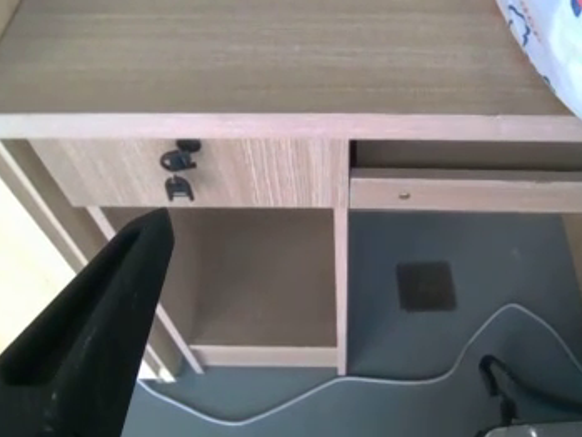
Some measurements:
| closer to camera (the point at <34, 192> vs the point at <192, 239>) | the point at <34, 192> |
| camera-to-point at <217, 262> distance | 105.2 cm |
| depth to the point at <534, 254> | 115.4 cm |
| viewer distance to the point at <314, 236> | 107.7 cm |
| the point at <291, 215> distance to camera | 110.8 cm |
